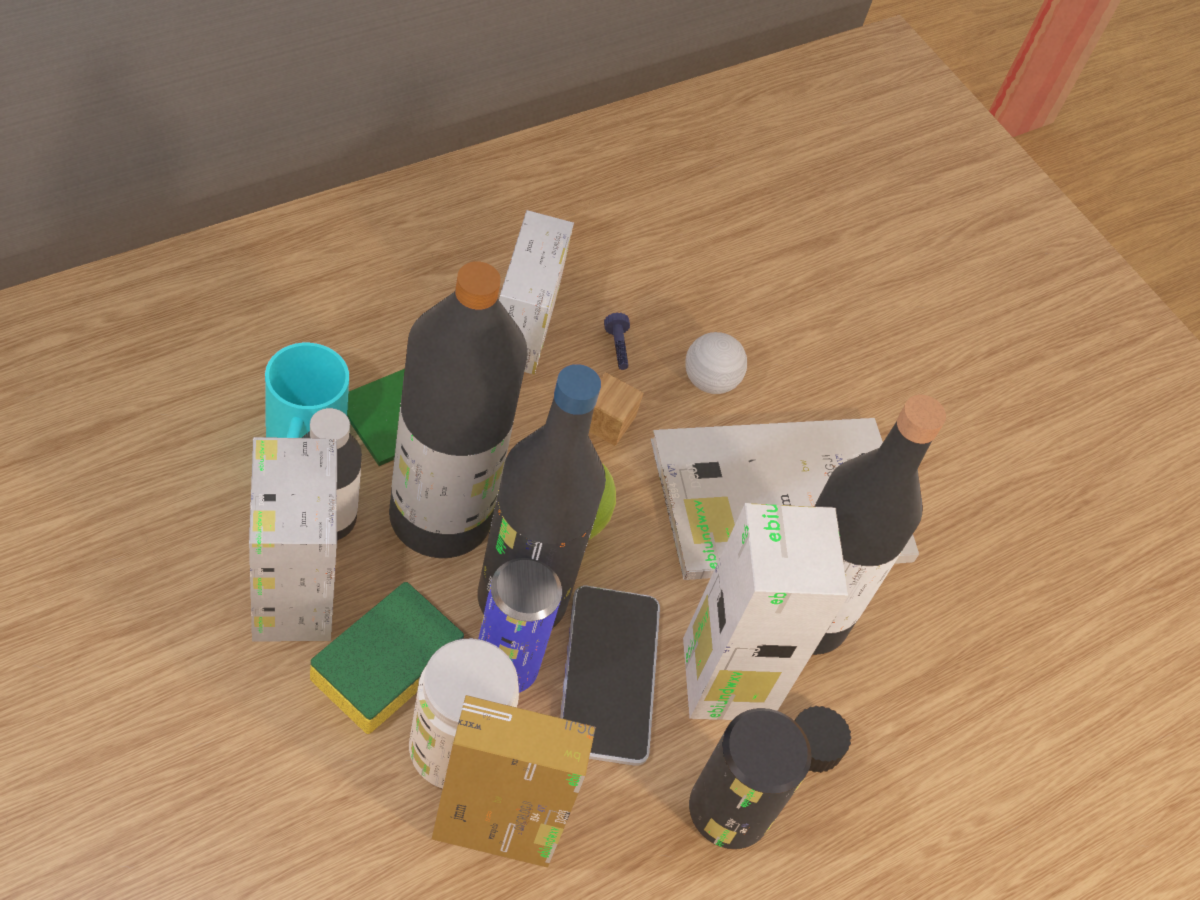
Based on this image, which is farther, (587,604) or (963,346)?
(963,346)

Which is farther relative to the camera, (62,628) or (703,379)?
(703,379)

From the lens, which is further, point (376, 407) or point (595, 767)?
point (376, 407)

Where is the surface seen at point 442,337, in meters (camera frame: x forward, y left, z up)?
(1.112, 0.111, 0.079)

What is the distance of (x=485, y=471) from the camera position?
1223 millimetres

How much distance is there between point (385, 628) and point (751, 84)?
31.08 inches

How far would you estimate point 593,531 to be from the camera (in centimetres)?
130.8

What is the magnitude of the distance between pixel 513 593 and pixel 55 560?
1.261ft

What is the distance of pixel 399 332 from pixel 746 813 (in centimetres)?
55.4

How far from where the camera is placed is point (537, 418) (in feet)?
4.635

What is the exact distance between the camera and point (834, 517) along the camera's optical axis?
114.3 centimetres

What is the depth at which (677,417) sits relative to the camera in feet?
4.723

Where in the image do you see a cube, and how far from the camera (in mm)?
[614, 409], 1383 mm

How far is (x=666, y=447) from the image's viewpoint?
140.1 centimetres

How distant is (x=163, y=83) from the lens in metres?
1.381

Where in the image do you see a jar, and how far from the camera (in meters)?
(446, 697), 1.112 meters

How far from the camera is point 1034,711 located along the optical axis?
4.362ft

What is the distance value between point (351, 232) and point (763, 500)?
46.9cm

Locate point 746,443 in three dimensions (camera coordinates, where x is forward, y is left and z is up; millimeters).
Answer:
(1418, -132, 6)
